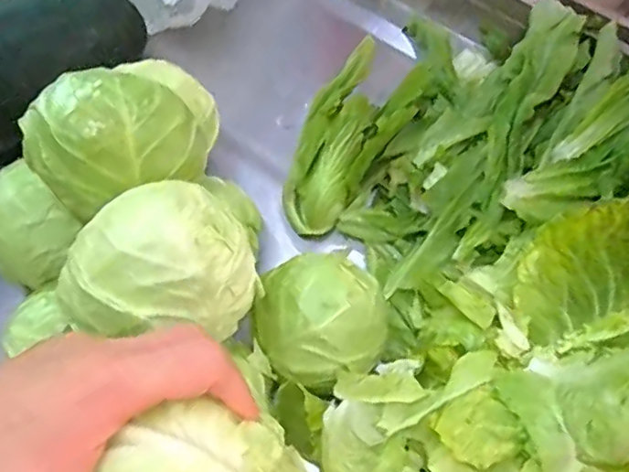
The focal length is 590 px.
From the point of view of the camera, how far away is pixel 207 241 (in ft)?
1.457

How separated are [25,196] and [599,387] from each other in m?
0.532

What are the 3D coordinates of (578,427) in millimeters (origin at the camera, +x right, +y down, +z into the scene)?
(194, 141, 431)

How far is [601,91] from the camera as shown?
0.629m

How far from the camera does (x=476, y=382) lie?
0.517 m

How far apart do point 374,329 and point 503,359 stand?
121mm

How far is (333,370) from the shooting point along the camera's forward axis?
55.4cm

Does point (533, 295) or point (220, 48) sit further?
point (220, 48)

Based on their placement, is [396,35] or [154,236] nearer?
[154,236]

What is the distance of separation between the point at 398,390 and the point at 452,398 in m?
0.054

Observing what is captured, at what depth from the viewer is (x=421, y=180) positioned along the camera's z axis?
69.7cm

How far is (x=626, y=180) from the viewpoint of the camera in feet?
1.764

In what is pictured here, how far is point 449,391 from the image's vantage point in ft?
1.696

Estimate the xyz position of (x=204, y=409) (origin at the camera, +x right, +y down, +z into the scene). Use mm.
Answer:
(-46, 73, 245)

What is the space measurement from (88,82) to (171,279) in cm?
20.0

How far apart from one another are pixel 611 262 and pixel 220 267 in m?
0.381

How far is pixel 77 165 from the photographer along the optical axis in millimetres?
488

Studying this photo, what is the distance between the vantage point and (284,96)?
927 millimetres

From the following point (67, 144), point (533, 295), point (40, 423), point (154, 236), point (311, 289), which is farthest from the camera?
point (533, 295)

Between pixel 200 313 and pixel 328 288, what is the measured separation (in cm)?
13.9

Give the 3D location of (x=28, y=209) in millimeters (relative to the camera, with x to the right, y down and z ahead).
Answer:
(-275, -26, 564)

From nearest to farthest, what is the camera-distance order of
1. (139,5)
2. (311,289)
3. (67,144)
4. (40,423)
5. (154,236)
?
(40,423) → (154,236) → (67,144) → (311,289) → (139,5)
